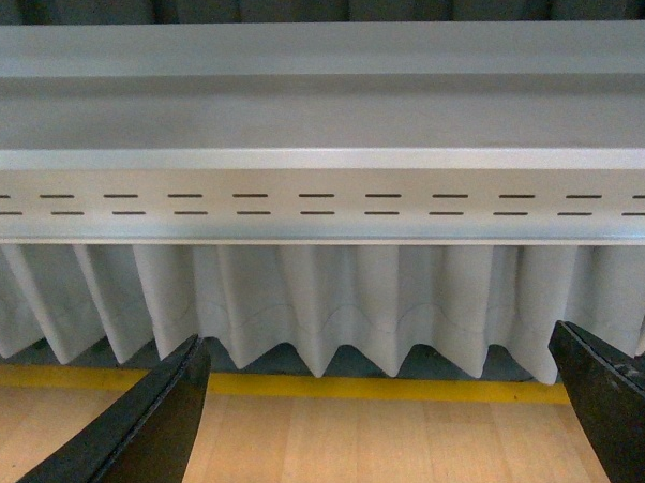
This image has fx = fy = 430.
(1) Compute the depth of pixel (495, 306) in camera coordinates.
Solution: 76.6cm
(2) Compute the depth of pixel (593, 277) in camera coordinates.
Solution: 70.3cm
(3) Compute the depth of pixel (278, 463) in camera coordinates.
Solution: 68.6cm
